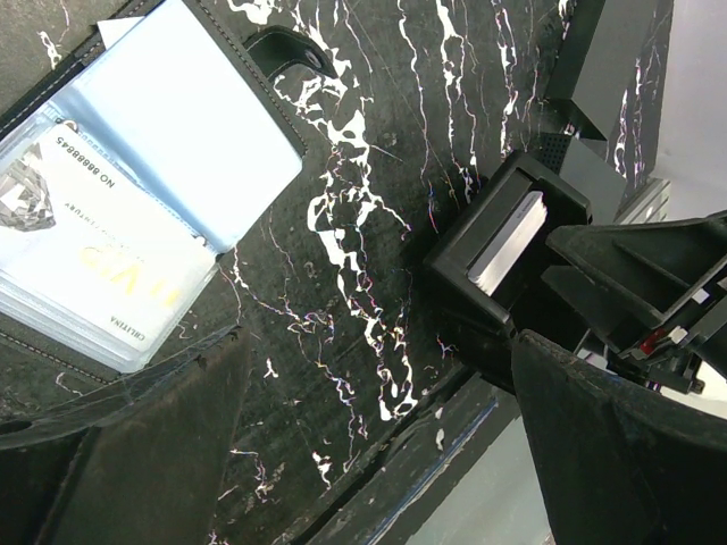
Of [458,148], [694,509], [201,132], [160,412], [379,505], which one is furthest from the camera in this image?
[379,505]

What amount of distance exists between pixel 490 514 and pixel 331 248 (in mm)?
472

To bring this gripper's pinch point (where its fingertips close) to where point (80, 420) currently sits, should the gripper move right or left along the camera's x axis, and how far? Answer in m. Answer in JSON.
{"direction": "left", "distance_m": 0.050}

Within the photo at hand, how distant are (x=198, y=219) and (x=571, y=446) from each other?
0.18m

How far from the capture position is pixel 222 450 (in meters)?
0.13

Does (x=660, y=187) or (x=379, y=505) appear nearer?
(x=379, y=505)

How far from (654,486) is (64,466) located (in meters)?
0.08

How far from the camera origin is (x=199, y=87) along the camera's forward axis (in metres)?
0.21

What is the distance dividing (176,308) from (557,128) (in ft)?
1.22

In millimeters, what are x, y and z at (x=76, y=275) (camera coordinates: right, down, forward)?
(-112, 1, 196)

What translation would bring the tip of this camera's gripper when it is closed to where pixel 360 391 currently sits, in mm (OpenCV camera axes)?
(-6, 69, 214)

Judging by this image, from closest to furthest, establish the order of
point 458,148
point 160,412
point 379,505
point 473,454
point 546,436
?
point 160,412, point 546,436, point 458,148, point 379,505, point 473,454

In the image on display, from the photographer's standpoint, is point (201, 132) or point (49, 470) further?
point (201, 132)

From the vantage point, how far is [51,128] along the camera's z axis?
18.1cm

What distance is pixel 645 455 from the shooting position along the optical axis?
7.1cm

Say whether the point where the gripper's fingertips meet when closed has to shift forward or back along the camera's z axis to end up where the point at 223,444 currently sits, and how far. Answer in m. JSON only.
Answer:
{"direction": "back", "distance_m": 0.022}

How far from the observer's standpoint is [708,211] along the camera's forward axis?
2.188 ft

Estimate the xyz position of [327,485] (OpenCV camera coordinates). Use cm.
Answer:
(-2.6, 16.1, 36.9)

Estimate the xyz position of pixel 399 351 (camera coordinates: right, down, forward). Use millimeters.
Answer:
(28, 61, 381)

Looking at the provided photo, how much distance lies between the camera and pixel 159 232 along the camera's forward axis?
0.21 meters

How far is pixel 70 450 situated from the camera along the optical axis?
0.222 feet

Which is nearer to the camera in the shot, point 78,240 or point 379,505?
point 78,240

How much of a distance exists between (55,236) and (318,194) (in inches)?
5.36

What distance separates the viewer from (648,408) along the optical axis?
0.08m

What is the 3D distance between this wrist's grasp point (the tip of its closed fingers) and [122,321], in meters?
0.12

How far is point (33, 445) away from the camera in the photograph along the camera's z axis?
0.203ft

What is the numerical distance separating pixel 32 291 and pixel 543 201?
1.050 ft
